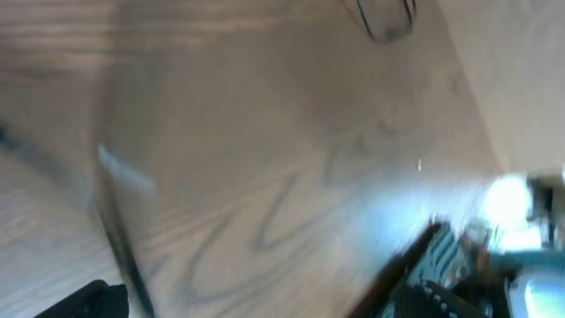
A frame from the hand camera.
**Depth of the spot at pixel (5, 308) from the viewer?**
25.1 cm

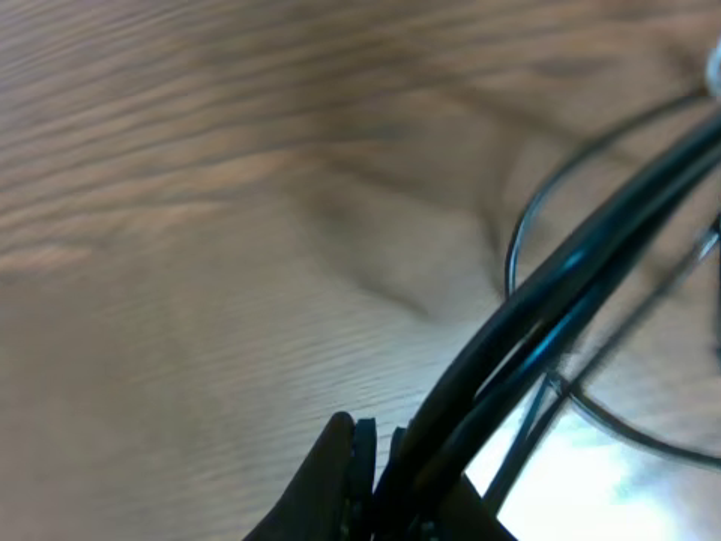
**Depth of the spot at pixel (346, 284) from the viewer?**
24.5 cm

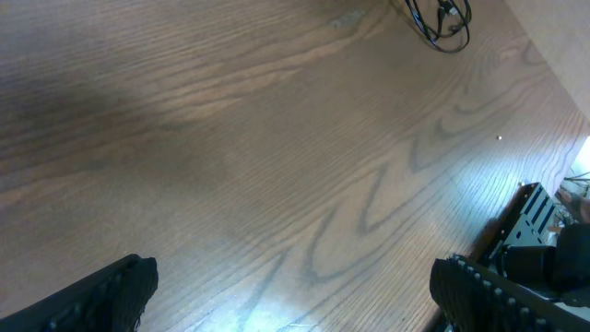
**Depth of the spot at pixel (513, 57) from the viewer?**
67.4 cm

